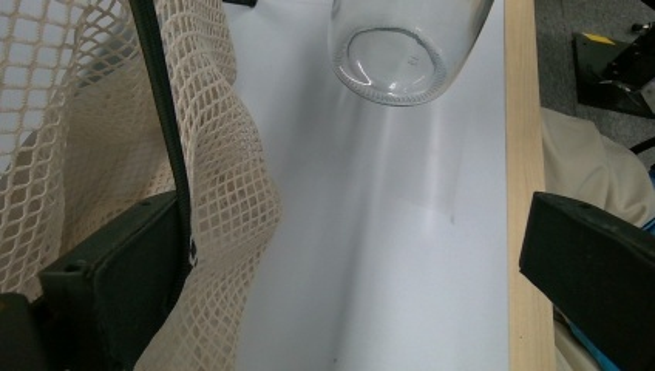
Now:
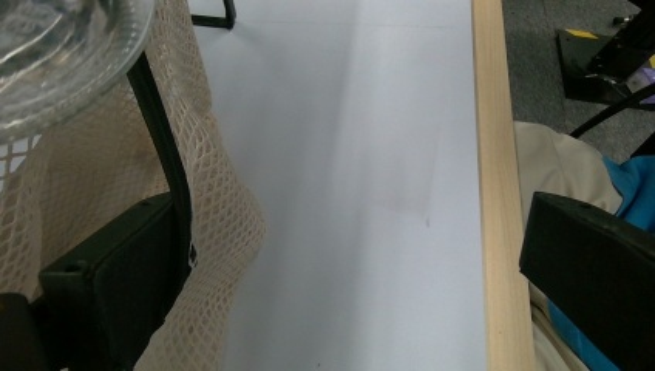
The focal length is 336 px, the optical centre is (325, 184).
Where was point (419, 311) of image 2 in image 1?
[439, 310]
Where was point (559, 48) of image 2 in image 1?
[575, 52]
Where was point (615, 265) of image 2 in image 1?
on the gripper
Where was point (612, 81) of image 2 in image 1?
[627, 88]
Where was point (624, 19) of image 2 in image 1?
[643, 26]
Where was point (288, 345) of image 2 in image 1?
[303, 337]
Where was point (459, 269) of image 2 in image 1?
[482, 270]
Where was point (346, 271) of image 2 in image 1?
[366, 264]
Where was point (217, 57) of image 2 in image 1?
[238, 36]
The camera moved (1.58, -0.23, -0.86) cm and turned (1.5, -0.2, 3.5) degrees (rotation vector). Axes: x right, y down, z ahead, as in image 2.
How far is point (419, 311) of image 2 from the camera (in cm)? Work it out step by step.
In image 1: (439, 310)
Lens distortion: small
Corrected for the turn = (439, 310) rotated by (-1.5, 0.2, -3.5) degrees = (449, 313)
Disparity in x = 449 - 419 = 30 px
Pixels from centre = 449 - 325 = 124 px
Depth = (focal length * move right - pixels from centre * move ahead) / disparity = (336 * 1.58 - 124 * (-0.86)) / 30 = (530.88 - (-106.64)) / 30 = 637.52 / 30 = 21.3 cm
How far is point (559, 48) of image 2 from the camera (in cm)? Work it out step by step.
In image 1: (575, 52)
Lens distortion: small
Corrected for the turn = (575, 52) rotated by (-1.5, 0.2, -3.5) degrees = (566, 47)
Disparity in x = 566 - 559 = 7 px, too small to triangulate
Depth ≈ 114.4 cm
